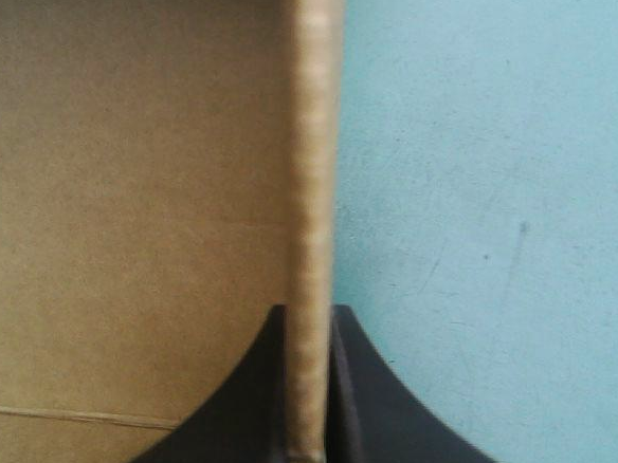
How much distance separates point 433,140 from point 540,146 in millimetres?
84

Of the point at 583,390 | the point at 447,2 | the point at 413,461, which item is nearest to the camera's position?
the point at 413,461

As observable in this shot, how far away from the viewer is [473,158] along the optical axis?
42.2cm

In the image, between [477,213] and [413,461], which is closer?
[413,461]

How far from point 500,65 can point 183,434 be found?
1.452ft

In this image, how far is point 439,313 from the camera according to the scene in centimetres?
39.6

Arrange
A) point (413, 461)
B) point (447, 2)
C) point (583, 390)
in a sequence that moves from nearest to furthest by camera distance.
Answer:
point (413, 461) < point (583, 390) < point (447, 2)

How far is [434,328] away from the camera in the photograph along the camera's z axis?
393 millimetres

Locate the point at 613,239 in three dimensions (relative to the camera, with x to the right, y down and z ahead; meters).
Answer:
(0.228, 0.006, 0.398)

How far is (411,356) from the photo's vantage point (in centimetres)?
39.0

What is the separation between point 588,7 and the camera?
0.446 metres

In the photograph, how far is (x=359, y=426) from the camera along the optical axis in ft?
0.246

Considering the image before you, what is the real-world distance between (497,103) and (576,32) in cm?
9.5

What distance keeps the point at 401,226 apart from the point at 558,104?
16.5 cm

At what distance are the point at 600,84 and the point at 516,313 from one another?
204 mm

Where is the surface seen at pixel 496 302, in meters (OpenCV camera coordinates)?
(0.139, 0.053, 0.394)

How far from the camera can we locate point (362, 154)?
0.430 m

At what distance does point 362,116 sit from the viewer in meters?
0.438

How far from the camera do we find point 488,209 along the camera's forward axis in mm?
411

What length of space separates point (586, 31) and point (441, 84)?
0.429 feet

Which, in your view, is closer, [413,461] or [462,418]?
[413,461]

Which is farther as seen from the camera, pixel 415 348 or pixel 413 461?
pixel 415 348

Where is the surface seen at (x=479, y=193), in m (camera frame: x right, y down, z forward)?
(0.135, -0.030, 0.415)
